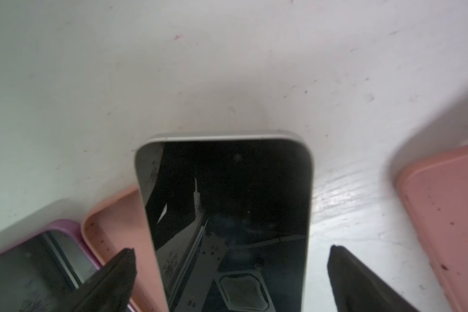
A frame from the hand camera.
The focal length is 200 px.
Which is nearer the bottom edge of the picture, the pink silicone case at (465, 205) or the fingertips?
The fingertips

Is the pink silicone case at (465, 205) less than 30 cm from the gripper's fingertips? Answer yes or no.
Yes

